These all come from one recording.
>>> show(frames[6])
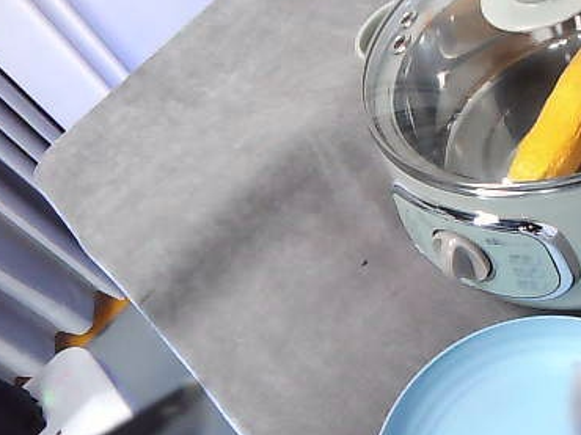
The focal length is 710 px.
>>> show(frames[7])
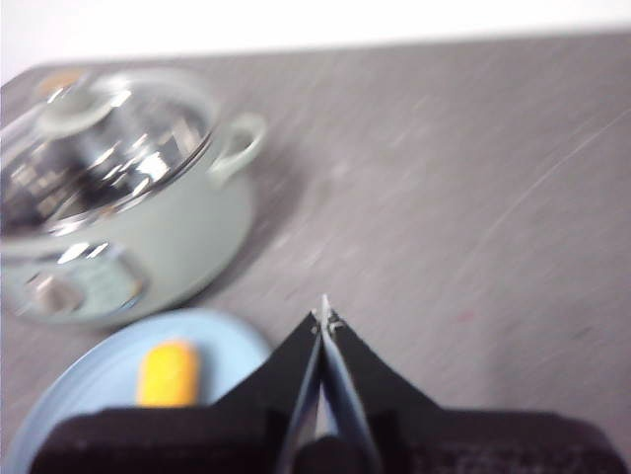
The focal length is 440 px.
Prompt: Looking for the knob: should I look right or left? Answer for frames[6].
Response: right

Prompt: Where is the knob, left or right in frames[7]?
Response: left

